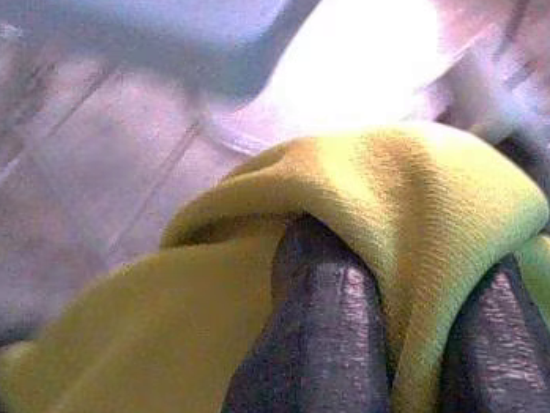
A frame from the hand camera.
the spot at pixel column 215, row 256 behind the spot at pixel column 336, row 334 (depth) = 48 millimeters
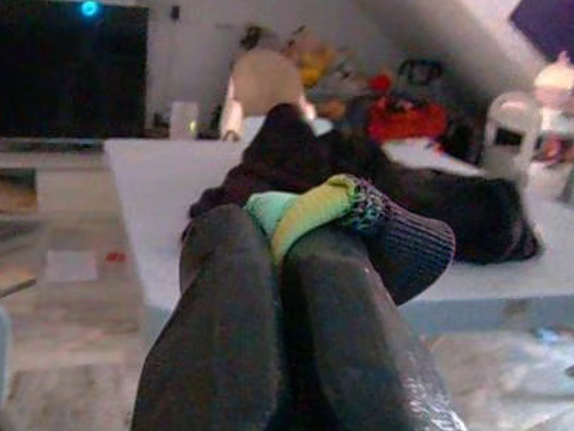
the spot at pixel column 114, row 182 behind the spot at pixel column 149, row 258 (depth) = 261 millimeters
